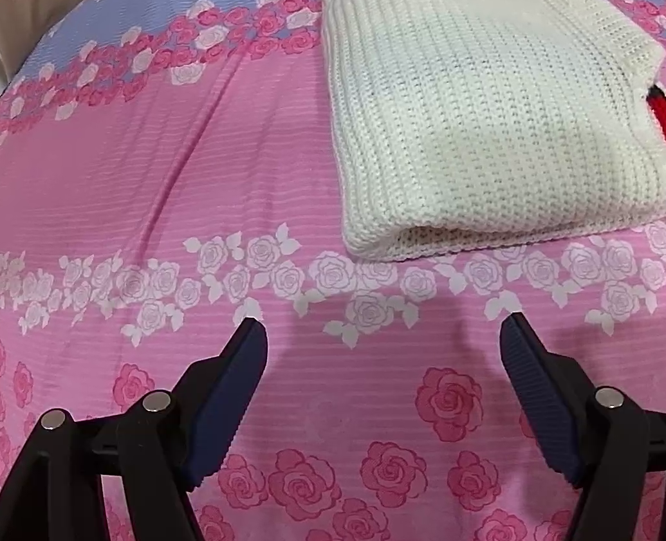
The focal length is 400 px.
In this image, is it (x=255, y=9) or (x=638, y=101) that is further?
(x=255, y=9)

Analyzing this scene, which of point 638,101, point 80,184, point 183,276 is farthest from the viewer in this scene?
point 80,184

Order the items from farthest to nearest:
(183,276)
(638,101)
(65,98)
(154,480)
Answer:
(65,98)
(183,276)
(638,101)
(154,480)

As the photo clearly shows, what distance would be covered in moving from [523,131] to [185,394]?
17.8 cm

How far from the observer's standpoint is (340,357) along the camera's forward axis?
205 millimetres

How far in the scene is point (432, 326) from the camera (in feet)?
0.658

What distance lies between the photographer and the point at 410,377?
0.636 feet

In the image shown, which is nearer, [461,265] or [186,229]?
[461,265]

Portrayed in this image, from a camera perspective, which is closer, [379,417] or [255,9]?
[379,417]

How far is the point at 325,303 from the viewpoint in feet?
0.712

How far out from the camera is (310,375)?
0.205 metres

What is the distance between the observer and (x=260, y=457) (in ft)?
0.638

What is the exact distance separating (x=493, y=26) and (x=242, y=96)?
7.77 inches

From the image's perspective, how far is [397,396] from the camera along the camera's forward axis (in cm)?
19.2

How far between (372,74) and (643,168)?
0.493 feet

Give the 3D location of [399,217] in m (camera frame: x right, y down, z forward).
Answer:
(0.029, -0.023, 0.172)

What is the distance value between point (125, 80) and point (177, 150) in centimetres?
15.5

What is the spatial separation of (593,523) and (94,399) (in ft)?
0.897

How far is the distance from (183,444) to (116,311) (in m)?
0.206

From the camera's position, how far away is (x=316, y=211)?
238mm

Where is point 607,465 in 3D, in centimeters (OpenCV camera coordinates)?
(4.7, 3.8, 5.3)

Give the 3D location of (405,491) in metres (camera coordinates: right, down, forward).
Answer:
(0.032, 0.112, 0.174)

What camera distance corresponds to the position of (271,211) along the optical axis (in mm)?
244
